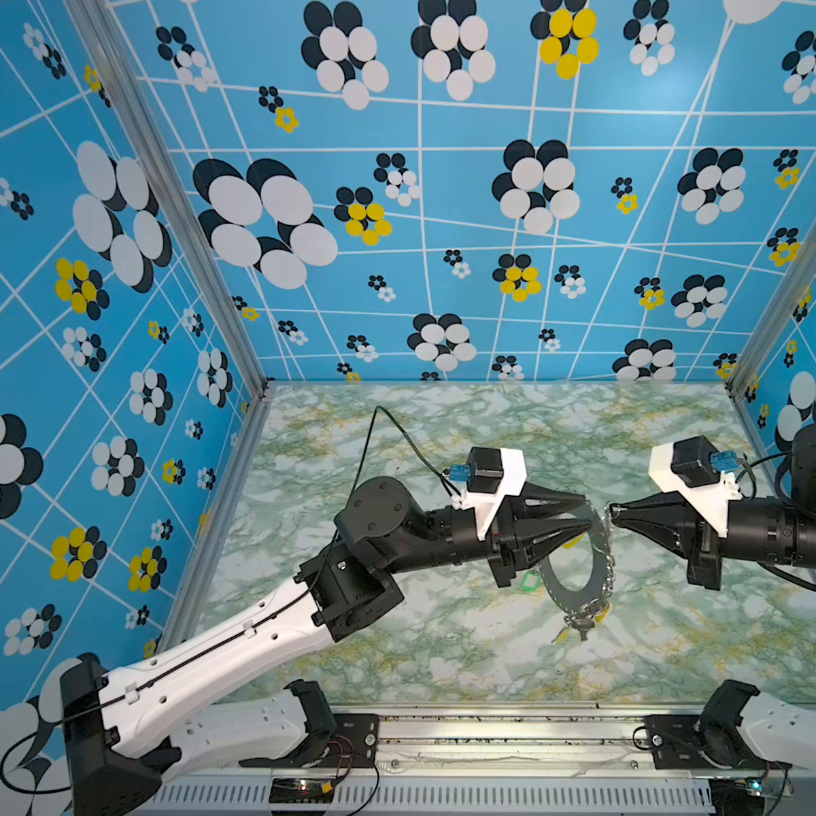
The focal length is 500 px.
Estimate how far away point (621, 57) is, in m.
0.754
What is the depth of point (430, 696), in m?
0.796
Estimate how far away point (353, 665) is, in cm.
82.4
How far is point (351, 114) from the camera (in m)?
0.814
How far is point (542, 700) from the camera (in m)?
0.790
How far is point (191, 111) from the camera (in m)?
0.805
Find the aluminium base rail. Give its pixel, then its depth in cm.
(482, 763), 73.5 cm
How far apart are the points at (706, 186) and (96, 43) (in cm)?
97.9
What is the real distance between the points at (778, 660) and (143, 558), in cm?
107.3
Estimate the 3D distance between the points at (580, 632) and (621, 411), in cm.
71.4
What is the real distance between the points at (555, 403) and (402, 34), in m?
0.753
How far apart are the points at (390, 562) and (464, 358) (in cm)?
78.5
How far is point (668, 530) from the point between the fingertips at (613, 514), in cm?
6.4
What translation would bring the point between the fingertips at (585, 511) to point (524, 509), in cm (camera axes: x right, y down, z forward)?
-5.6, 0.3, 3.2
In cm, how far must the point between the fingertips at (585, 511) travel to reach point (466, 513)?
11.9
